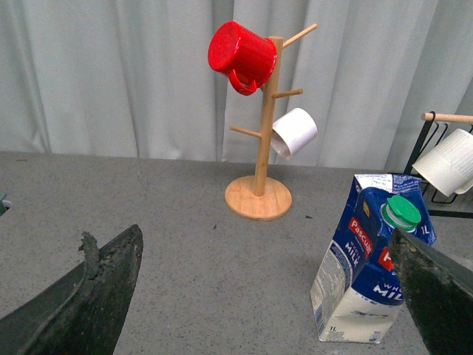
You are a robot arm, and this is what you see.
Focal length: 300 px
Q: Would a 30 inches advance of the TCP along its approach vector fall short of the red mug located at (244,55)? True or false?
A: False
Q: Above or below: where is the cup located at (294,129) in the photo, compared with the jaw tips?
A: In the photo, the cup located at (294,129) is above the jaw tips.
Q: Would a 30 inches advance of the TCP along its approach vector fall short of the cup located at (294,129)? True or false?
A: False
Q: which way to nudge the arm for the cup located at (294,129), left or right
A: Right, as far as I can tell.
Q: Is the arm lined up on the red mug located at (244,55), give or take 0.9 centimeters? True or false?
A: False
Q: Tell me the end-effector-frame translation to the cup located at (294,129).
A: Shift 3.5 inches right, 4.1 inches down and 15.5 inches forward.
